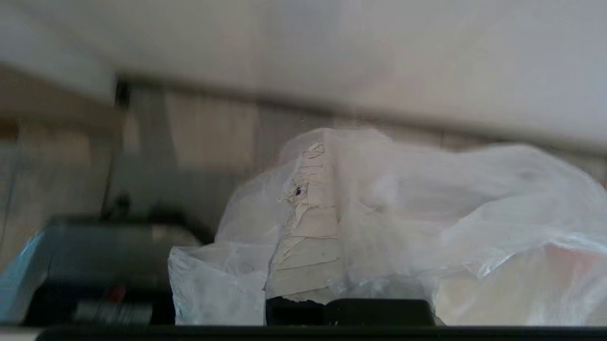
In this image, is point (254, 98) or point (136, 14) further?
point (254, 98)

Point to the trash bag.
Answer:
[450,204]

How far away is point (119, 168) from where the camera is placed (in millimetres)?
784

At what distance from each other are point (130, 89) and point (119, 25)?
400mm

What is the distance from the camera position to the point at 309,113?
76.9 centimetres

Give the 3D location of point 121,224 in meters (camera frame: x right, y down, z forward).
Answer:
(-0.328, 0.095, 0.545)

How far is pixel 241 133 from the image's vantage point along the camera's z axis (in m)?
0.774

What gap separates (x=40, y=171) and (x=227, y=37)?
720 mm

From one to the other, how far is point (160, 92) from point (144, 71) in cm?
10.7

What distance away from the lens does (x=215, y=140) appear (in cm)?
77.6

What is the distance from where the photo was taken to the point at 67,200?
0.786 metres

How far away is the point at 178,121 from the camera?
2.560 ft

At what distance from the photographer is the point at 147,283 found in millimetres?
530

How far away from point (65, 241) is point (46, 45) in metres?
0.349

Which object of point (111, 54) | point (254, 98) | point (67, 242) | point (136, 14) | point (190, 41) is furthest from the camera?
point (254, 98)

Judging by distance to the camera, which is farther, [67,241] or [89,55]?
[89,55]

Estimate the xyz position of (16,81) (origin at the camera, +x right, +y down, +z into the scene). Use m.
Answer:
(-0.468, -0.146, 0.493)

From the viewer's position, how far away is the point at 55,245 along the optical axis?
518 millimetres
